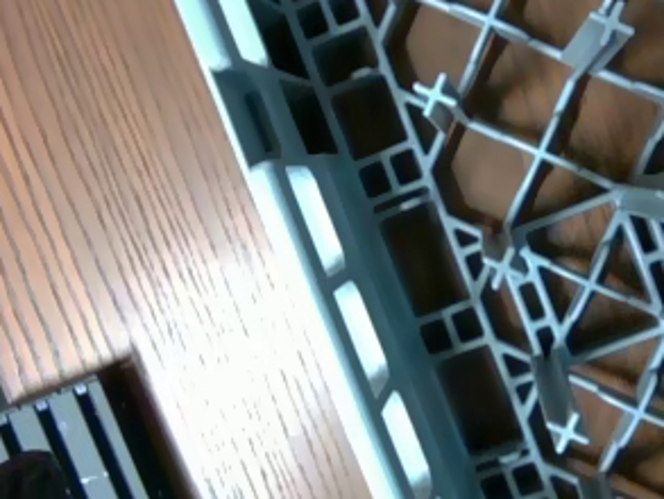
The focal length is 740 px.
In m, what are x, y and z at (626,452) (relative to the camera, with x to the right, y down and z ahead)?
(0.122, 0.084, 0.293)

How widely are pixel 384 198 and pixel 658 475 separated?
0.527 feet

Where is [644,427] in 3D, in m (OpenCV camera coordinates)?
(0.128, 0.073, 0.290)

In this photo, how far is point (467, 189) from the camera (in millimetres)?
296

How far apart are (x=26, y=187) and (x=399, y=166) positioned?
0.570 ft

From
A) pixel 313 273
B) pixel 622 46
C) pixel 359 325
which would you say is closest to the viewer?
pixel 313 273

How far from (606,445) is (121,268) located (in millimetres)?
224

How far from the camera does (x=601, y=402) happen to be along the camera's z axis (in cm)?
29.0

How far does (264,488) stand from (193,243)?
11.5cm

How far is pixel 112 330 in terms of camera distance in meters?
0.347

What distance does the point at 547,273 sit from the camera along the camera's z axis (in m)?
0.289

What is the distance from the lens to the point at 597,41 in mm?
268

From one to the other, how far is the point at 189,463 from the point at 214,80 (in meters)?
0.199

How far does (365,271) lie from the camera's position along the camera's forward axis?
0.267m

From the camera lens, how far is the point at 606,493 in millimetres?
289

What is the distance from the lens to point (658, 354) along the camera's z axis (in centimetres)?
28.1

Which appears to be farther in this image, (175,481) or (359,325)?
(175,481)

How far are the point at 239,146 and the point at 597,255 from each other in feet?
0.499

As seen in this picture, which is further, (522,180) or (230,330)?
(230,330)

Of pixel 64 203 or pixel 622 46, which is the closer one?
pixel 622 46

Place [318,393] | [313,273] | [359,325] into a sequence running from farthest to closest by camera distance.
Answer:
[318,393], [359,325], [313,273]

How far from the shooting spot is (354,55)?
0.296 metres

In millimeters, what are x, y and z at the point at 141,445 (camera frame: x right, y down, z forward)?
(-84, 88, 342)
